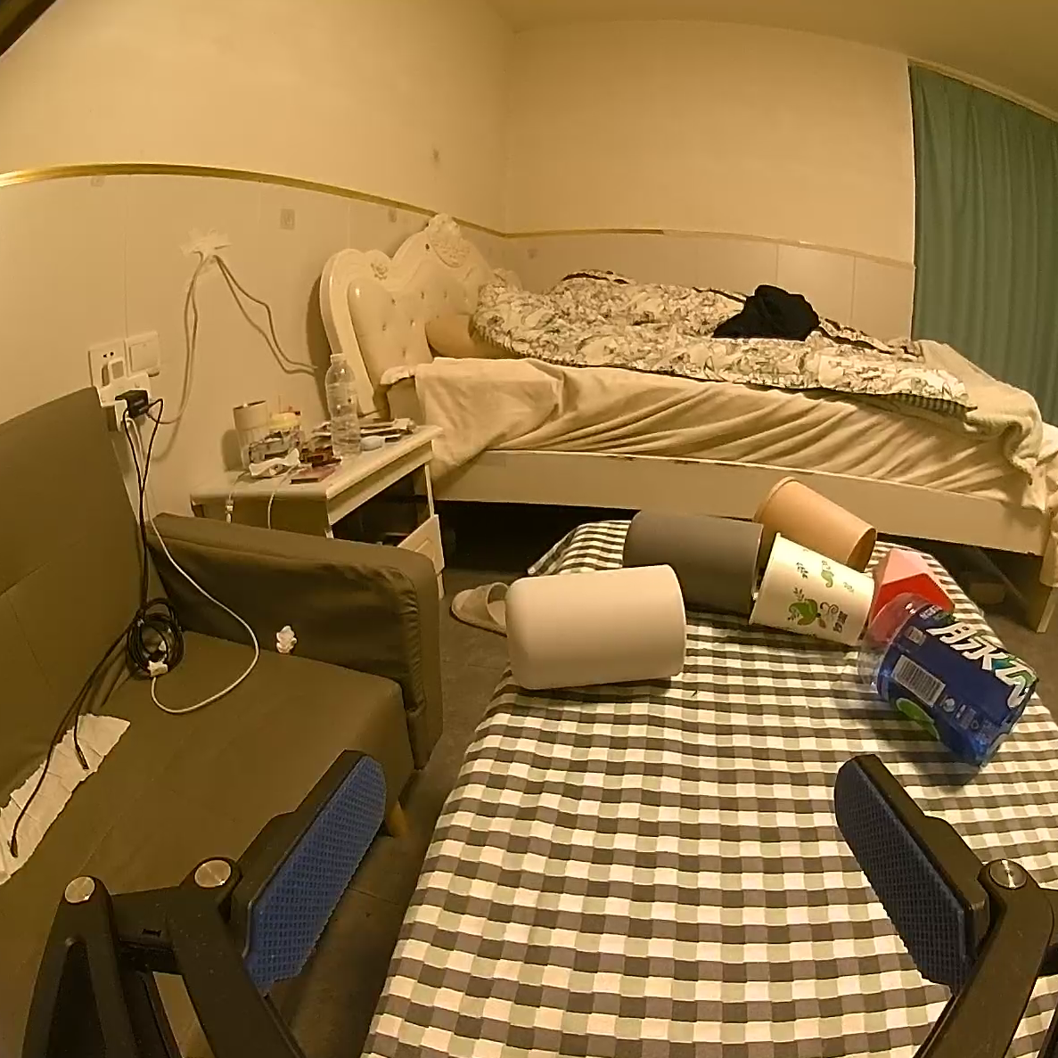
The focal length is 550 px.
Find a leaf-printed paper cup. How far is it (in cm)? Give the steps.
Pixel: (810, 600)
Edge pixels: (803, 635), (822, 555)
Span in the image = sqrt((822 - 803)^2 + (635 - 555)^2) = 82 px
True span: about 5.9 cm
Distance from the camera = focal length * true span / span in the image = 550 * 5.9 / 82 = 39.6 cm
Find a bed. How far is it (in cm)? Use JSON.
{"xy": [717, 411], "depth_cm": 121.7}
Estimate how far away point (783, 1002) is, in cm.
16.8
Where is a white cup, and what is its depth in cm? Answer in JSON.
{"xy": [598, 627], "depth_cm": 31.2}
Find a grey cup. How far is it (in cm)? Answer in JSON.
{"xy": [694, 560], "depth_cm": 39.9}
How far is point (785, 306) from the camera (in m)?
1.672
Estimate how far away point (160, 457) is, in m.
0.776
